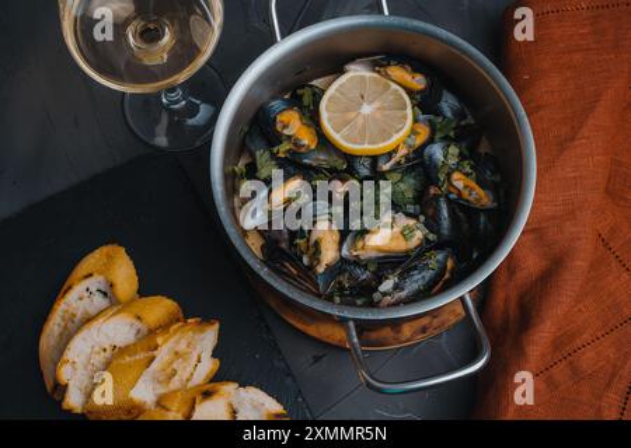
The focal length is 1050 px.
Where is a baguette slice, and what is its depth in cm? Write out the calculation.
Pixel: (84, 301)
Edges: (39, 364), (124, 249)
Apparent span = √((124 - 39)² + (364 - 249)²) = 143 px
Actual span ≈ 9.2 cm
Distance = focal length · actual span / apparent span = 1050 · 9.2 / 143 = 67.6 cm
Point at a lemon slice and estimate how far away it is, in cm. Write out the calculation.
Pixel: (365, 114)
Edges: (320, 105), (412, 122)
Apparent span = √((412 - 320)² + (122 - 105)²) = 94 px
Actual span ≈ 5.9 cm
Distance = focal length · actual span / apparent span = 1050 · 5.9 / 94 = 65.9 cm
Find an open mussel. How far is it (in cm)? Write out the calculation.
Pixel: (404, 77)
Edges: (358, 59), (442, 94)
Apparent span = √((442 - 358)² + (94 - 59)²) = 91 px
Actual span ≈ 5.9 cm
Distance = focal length · actual span / apparent span = 1050 · 5.9 / 91 = 68.1 cm
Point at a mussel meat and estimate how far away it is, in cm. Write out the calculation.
Pixel: (387, 240)
Edges: (342, 251), (428, 230)
Apparent span = √((428 - 342)² + (251 - 230)²) = 89 px
Actual span ≈ 5.5 cm
Distance = focal length · actual span / apparent span = 1050 · 5.5 / 89 = 64.9 cm
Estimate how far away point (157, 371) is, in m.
0.66
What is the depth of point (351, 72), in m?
0.68
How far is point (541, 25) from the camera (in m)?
0.72
